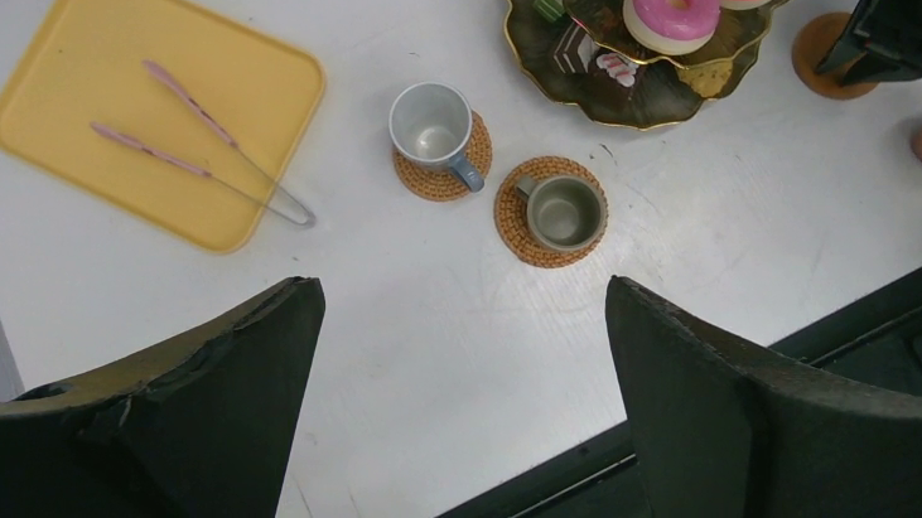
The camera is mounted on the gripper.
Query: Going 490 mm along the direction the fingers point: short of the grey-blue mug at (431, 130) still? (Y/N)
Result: N
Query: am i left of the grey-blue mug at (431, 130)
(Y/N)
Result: N
